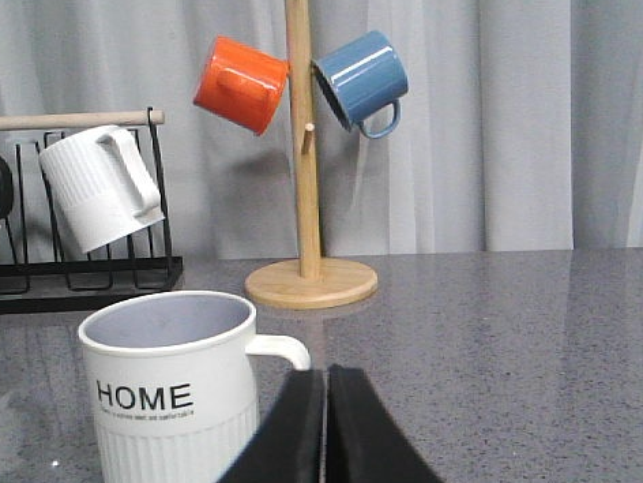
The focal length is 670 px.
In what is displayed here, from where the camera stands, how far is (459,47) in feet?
2.464

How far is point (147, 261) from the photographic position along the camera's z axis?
0.763m

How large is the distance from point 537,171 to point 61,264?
1.778ft

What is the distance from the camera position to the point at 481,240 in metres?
0.801

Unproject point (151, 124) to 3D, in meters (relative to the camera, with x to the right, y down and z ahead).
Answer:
(-0.174, -0.119, 0.692)

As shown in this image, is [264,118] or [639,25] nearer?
[264,118]

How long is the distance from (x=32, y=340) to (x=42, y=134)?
0.234 metres

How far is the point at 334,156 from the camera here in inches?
30.24

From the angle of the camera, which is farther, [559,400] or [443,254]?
[443,254]

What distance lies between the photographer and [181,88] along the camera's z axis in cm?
78.4

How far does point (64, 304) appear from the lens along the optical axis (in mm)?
646

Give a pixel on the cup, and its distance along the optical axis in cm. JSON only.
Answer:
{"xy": [170, 407], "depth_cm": 29.0}

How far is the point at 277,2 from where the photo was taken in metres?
0.739

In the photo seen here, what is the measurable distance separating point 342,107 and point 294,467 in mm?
568

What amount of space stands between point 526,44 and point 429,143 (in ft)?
0.472

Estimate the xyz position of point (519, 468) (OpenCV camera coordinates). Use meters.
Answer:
(0.106, 0.121, 0.357)

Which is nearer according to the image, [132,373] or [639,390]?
[132,373]

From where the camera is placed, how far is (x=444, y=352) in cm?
50.9
